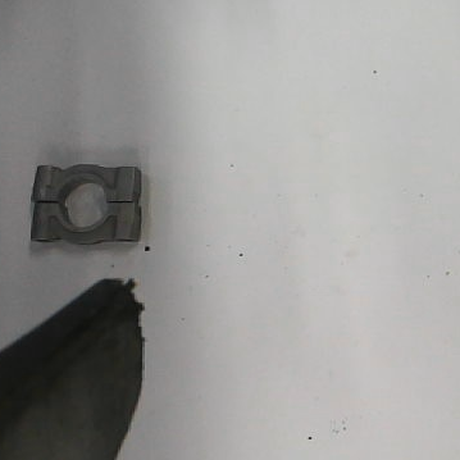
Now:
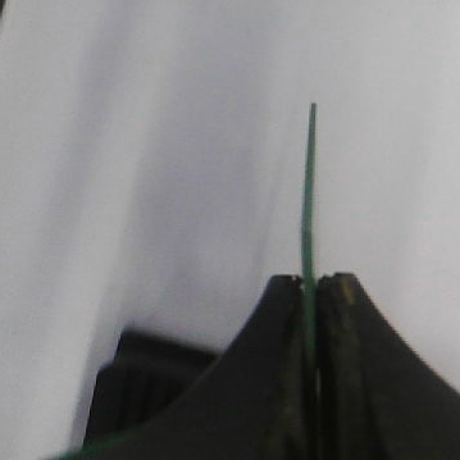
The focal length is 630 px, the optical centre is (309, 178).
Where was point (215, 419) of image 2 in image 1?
on the gripper
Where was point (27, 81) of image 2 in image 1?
out of view
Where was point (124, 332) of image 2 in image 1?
out of view
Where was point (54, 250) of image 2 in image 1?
out of view
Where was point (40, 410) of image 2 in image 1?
out of view
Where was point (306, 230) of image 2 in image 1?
out of view
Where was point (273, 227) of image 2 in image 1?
out of view
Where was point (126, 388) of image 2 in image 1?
out of view
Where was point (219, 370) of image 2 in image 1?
on the gripper
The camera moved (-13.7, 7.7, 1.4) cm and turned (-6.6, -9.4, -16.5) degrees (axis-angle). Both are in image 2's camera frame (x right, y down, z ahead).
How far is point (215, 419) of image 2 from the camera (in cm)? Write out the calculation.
Match in image 1: it moves with the camera, so can't triangulate
Depth ≈ 6.8 cm
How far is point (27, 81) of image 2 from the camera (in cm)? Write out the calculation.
Match in image 1: out of view, so can't triangulate
Depth ≈ 34.0 cm
